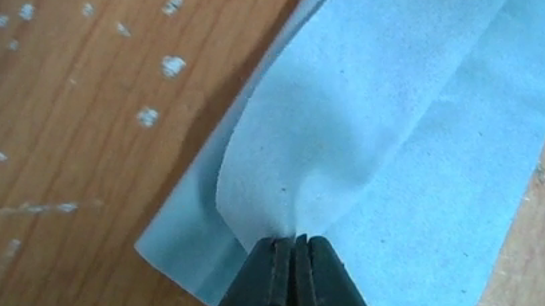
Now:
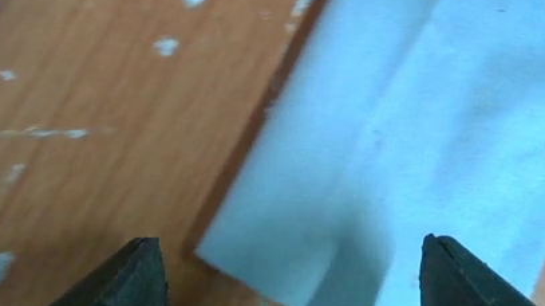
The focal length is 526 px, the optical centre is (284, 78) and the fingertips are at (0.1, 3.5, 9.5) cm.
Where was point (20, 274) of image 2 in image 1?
out of view
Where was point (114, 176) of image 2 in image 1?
[103, 246]
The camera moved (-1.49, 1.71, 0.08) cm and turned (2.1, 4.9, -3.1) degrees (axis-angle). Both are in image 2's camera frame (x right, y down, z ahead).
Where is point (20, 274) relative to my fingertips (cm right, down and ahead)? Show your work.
Match in image 1: out of view, so can't triangulate
Depth ≈ 9.6 cm
Right of the camera = (x - centre x) × depth / focal length = (20 - 284) × 9.6 / 526 = -4.8 cm
Down from the camera = (y - centre y) × depth / focal length = (274 - 78) × 9.6 / 526 = 3.6 cm
From the fingertips = (right, down, depth) - fingertips = (-4.8, 3.6, 9.6) - (0.1, 3.5, 9.5) = (-4.9, 0.1, 0.1) cm
Would closing now pinch that exact spot? no
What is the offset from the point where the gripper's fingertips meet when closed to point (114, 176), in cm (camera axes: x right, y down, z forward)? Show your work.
Match in image 1: (103, 246)
Lens distortion: small
Without the rotation = (103, 246) rotated by (-2.1, -4.9, 3.1) degrees = (38, 262)
Shift in y = 262 - 176 = 86 px
Pixels from centre = 262 - 78 = 184 px
Depth = (focal length × move down - pixels from centre × move ahead) / shift = (526 × 1.71 - 184 × 0.08) / 86 = (899.46 - 14.72) / 86 = 884.74 / 86 = 10.3 cm
Right of the camera = (x - centre x) × depth / focal length = (114 - 284) × 10.3 / 526 = -3.3 cm
Down from the camera = (y - centre y) × depth / focal length = (176 - 78) × 10.3 / 526 = 1.9 cm
From the fingertips = (right, down, depth) - fingertips = (-3.3, 1.9, 10.3) - (0.1, 3.5, 9.5) = (-3.4, -1.6, 0.8) cm
Would closing now pinch that exact spot? maybe
